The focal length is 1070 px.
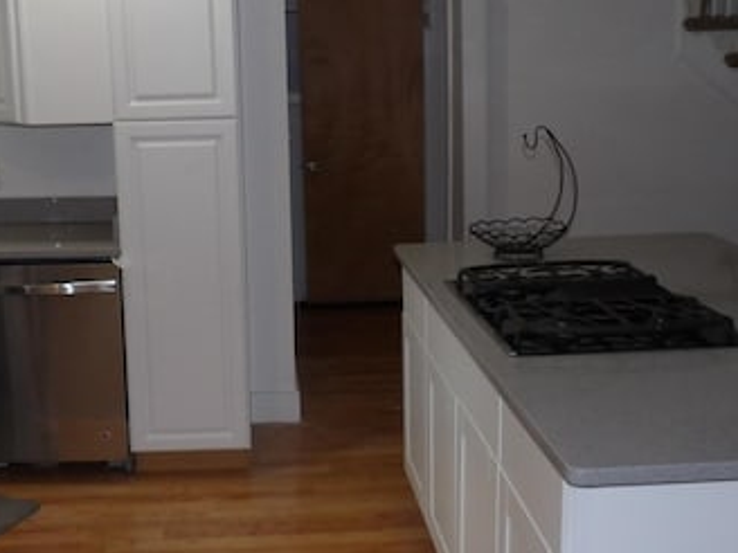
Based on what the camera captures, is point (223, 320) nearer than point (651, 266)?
No

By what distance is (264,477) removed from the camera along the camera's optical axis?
3.96m

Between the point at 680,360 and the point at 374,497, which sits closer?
the point at 680,360

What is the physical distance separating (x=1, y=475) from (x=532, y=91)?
3252 mm

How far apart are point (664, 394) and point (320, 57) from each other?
15.0 ft

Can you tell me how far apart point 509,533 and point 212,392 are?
195 centimetres

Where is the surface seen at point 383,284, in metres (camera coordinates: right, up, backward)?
(0.09, -0.05, -6.62)

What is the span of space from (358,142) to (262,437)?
2.57 metres

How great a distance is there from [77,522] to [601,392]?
7.09 ft

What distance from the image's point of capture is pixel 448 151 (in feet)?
19.5

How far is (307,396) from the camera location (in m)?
4.88

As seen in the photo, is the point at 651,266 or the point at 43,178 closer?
the point at 651,266

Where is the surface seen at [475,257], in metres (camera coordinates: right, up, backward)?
(0.34, 0.06, -3.44)

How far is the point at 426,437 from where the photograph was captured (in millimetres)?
3263

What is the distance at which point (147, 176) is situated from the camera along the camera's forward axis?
3750 millimetres

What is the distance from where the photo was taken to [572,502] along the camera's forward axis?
178cm

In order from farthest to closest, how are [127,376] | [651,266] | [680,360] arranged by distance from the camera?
[127,376], [651,266], [680,360]

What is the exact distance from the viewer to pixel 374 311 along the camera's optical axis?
21.4 feet

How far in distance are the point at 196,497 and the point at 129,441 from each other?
1.17ft

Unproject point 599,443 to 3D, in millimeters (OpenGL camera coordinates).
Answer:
(384, -280, -1812)

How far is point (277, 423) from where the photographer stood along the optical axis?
4531mm

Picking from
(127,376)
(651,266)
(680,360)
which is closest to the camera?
(680,360)

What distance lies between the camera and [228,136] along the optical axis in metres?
3.76
